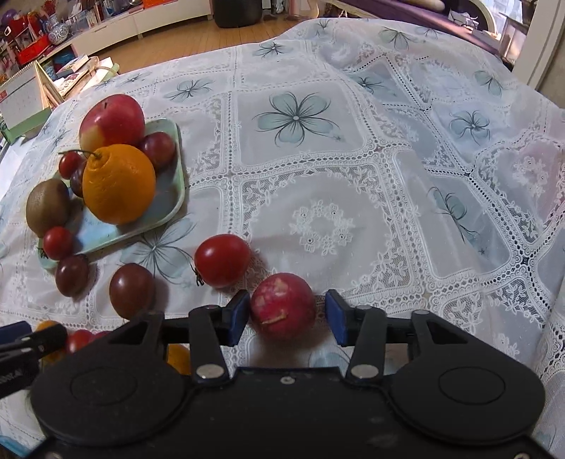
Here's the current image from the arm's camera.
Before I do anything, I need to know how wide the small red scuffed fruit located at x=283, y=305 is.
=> It's about 35 millimeters across.
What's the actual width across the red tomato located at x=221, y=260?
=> Around 38 millimeters, I'd say.
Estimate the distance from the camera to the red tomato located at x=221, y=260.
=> That's 158 millimeters.
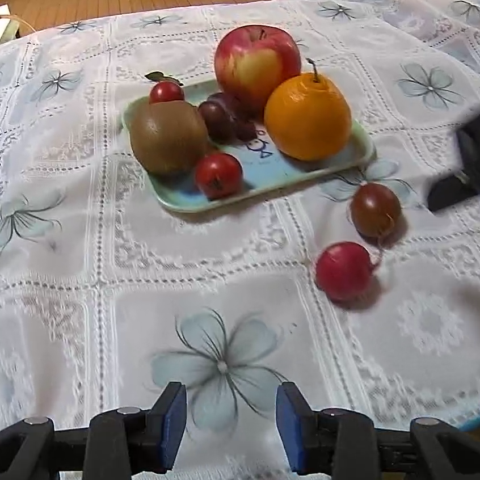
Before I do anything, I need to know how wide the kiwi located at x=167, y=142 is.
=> It's about 56 millimeters across.
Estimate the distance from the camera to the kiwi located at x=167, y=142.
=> That's 283 millimeters.
